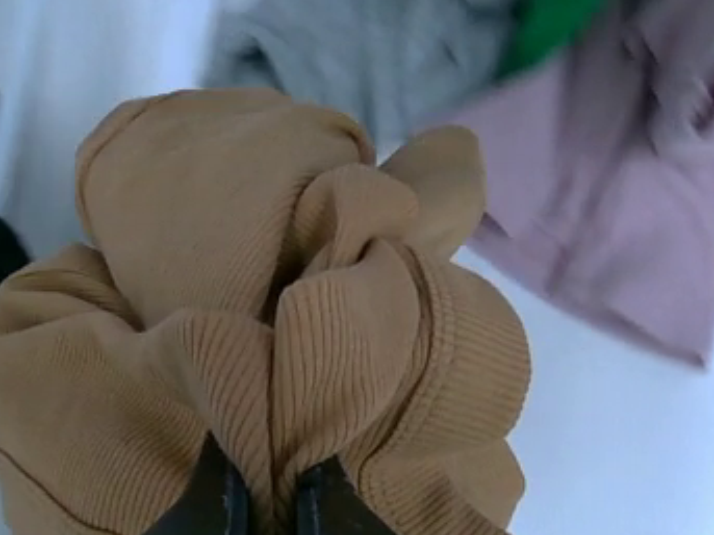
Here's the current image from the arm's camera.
**Who's farther from the camera here, pixel [136, 517] or pixel [500, 88]?**
Between pixel [136, 517] and pixel [500, 88], the object deeper in the scene is pixel [500, 88].

**distance from camera to pixel [248, 421]?**
The distance between the lens and pixel [248, 421] is 12.0 cm.

**Camera-to-pixel [242, 155] range?**
Looking through the camera, pixel [242, 155] is about 18.7 cm away.

